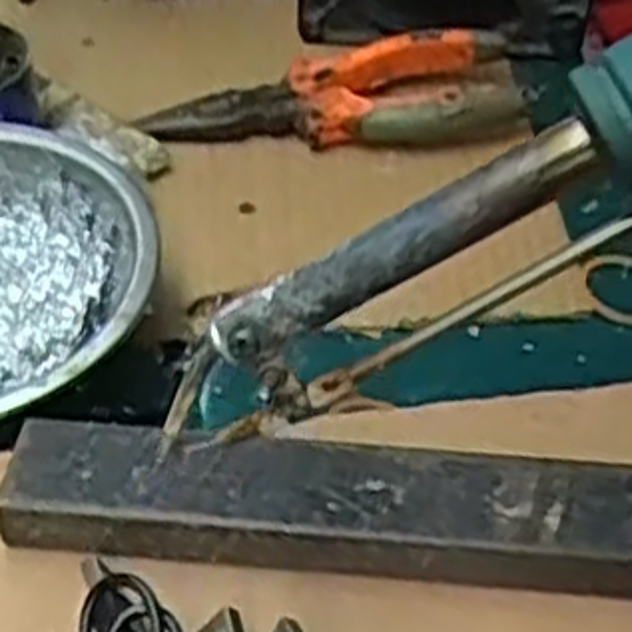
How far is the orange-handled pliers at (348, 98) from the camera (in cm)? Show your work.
Edges: (131, 123), (527, 112)
Actual span across the view ≈ 15.3 cm
Span in pixels = sqrt((527 - 131)^2 + (123 - 112)^2) = 396 px
Focal length ≈ 1290 px
Depth = focal length * actual span / span in pixels = 1290 * 15.3 / 396 = 49.8 cm
